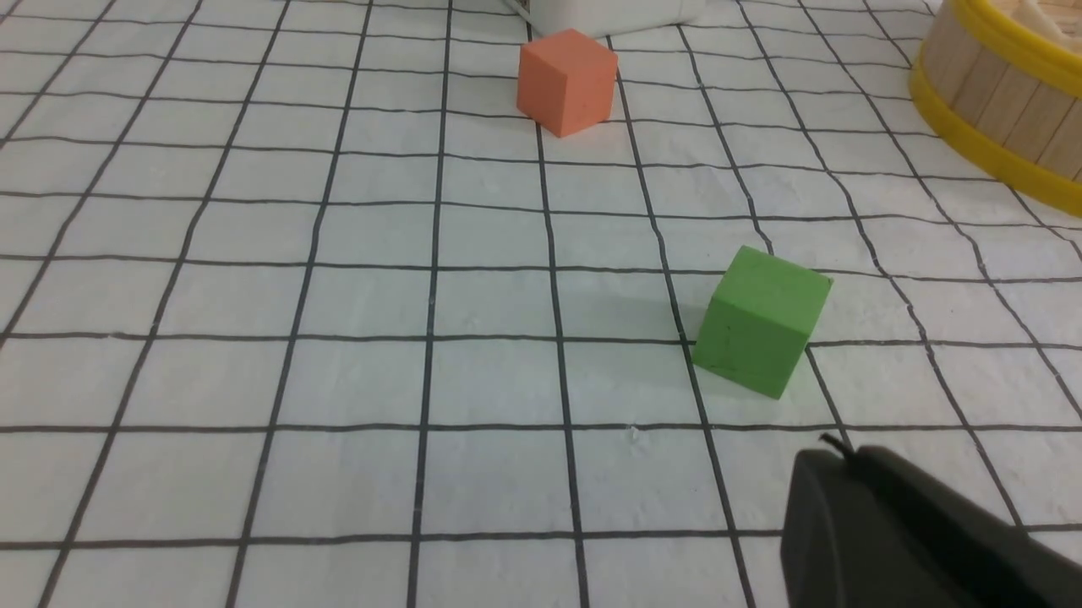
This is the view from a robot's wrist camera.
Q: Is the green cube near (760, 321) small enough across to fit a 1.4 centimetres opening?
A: No.
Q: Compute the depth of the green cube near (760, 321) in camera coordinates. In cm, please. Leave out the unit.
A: 26.2
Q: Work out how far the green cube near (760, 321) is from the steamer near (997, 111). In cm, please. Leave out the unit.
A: 23.2
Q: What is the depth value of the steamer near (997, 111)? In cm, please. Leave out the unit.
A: 39.4
